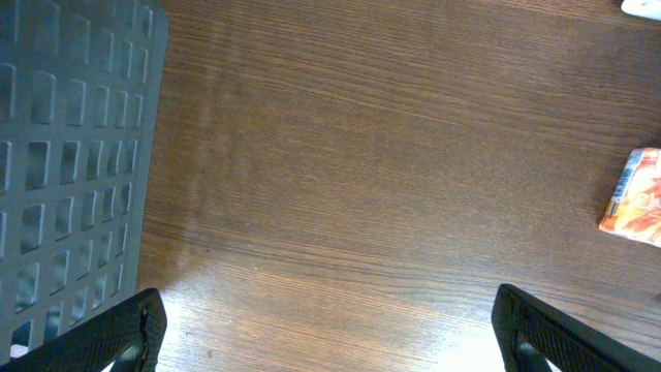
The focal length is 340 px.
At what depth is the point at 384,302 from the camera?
32.8cm

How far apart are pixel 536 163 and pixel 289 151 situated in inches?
8.97

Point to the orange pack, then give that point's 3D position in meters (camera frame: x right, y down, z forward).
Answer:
[635,198], at (0.252, 0.010, 0.275)

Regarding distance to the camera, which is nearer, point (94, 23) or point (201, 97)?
point (94, 23)

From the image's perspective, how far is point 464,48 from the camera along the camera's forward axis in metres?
0.298

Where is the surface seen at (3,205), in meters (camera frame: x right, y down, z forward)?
(-0.170, 0.009, 0.172)

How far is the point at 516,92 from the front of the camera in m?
0.299

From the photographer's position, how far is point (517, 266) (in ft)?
1.033

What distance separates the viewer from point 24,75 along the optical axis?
6.74 inches

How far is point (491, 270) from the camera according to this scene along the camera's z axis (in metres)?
0.317

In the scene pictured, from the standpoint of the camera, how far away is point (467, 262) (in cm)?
31.8

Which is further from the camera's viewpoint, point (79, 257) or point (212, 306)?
point (212, 306)

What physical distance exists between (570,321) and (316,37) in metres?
0.295

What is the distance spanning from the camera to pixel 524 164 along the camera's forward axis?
0.305 metres

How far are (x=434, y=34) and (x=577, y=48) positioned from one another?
0.125 metres

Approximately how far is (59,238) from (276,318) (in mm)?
199

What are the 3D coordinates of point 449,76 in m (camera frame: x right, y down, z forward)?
(0.106, -0.099, 0.302)
